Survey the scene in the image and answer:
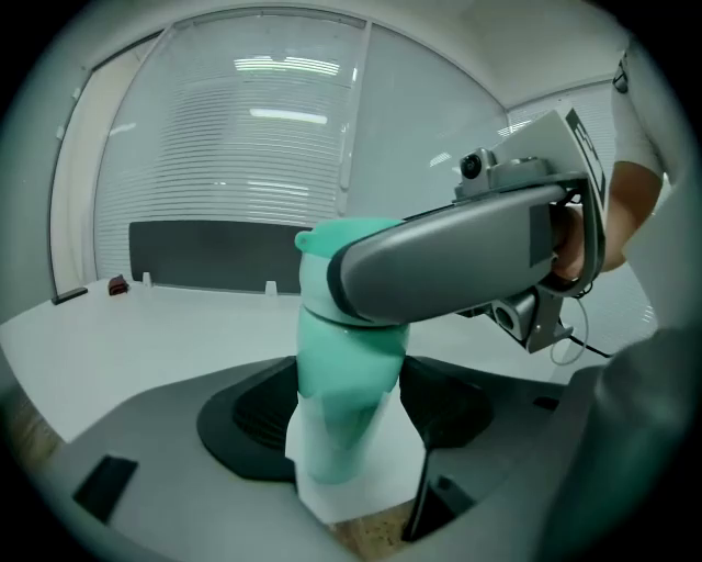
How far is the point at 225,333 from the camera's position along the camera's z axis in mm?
322

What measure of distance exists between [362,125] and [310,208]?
42.6 centimetres

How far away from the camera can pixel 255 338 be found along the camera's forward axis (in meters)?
0.33

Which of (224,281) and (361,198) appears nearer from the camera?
(224,281)

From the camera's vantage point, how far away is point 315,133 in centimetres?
50.9

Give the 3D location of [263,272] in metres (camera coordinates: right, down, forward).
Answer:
(-0.311, -0.019, 0.553)

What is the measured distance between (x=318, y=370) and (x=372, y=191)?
690mm

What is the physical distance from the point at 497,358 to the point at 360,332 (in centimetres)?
49.3

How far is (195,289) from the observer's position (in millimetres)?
495

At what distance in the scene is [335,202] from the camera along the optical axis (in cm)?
59.7

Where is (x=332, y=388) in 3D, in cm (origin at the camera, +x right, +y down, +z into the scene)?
(-0.8, 5.1, 6.8)

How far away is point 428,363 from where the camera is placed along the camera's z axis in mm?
69

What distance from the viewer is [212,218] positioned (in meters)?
0.48

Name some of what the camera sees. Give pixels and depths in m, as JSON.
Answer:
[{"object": "travel cup", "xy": [344, 373], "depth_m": 0.065}]

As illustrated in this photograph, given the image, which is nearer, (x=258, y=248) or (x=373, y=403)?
(x=373, y=403)

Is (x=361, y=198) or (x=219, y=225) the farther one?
(x=361, y=198)

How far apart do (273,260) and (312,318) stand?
1.820 feet

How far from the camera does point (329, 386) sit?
68mm
